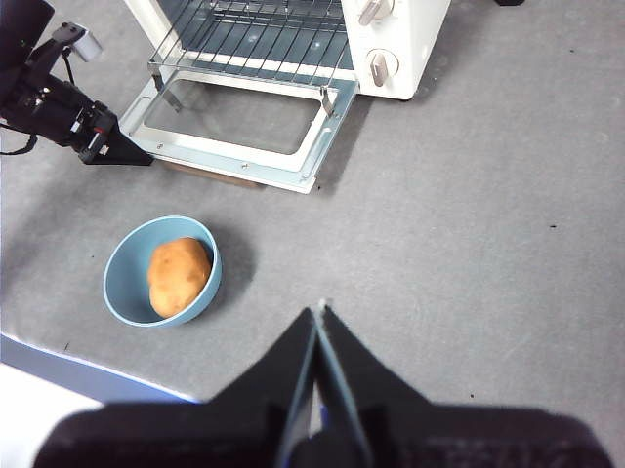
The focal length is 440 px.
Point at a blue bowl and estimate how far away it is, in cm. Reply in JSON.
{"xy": [127, 292], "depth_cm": 46.6}
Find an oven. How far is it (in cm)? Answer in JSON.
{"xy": [246, 97], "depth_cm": 61.6}
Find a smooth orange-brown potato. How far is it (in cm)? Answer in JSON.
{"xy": [179, 270], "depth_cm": 43.8}
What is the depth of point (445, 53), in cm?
57.9
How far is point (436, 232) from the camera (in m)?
0.464
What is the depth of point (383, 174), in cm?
51.1
